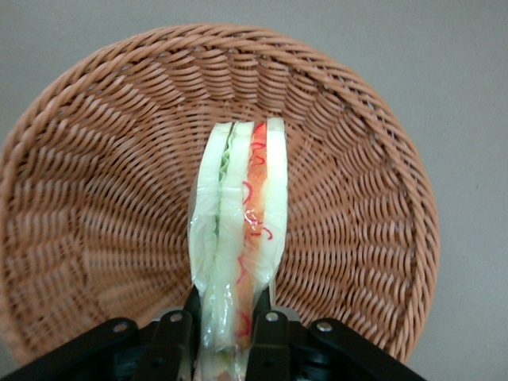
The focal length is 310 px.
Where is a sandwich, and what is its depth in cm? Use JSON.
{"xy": [238, 238], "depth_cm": 14.2}
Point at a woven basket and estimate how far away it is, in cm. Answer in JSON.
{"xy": [95, 199], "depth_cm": 23.4}
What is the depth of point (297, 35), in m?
0.237
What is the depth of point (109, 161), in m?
0.230
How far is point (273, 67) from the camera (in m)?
0.191
